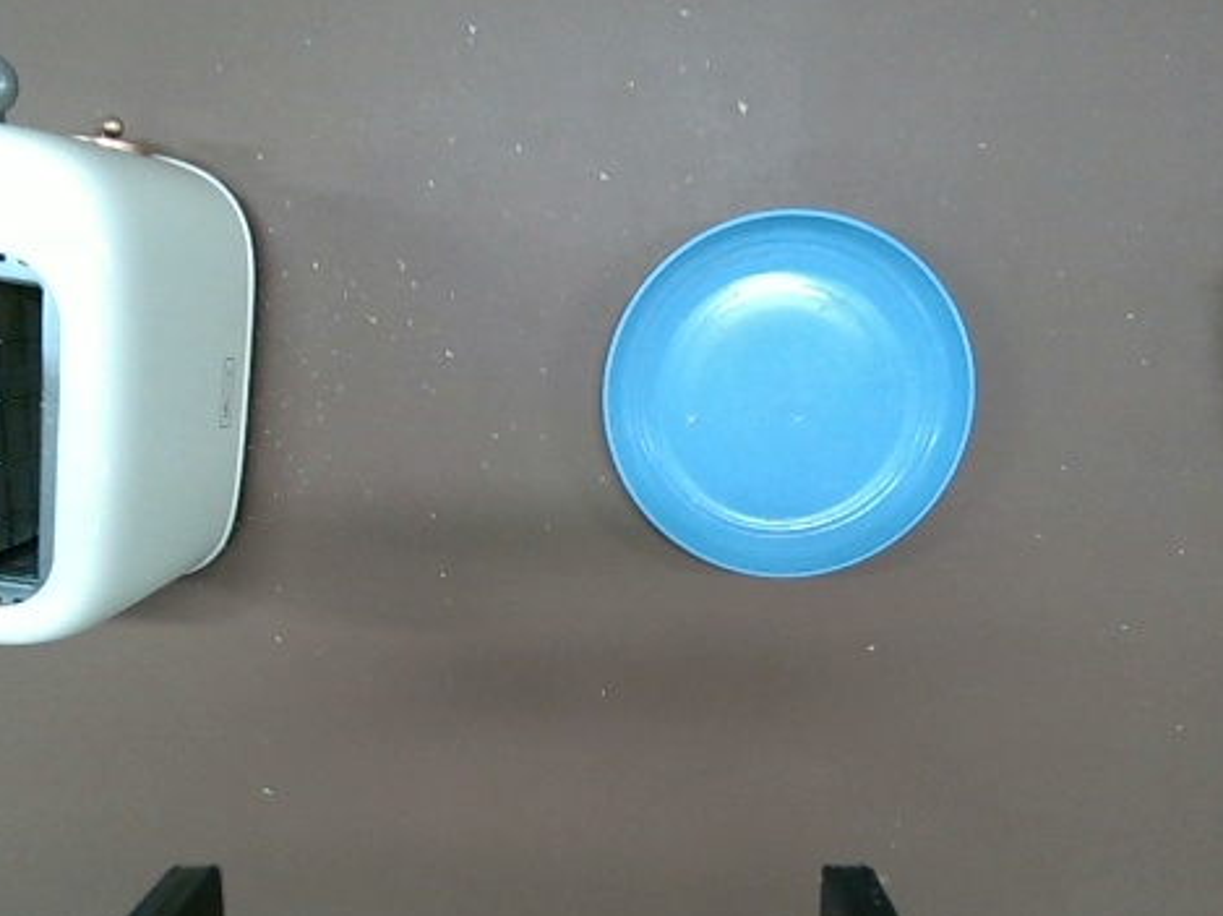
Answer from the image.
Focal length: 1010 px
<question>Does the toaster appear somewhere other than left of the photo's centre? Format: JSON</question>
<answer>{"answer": "no"}</answer>
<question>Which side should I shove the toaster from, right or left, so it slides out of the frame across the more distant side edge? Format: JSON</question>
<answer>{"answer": "left"}</answer>
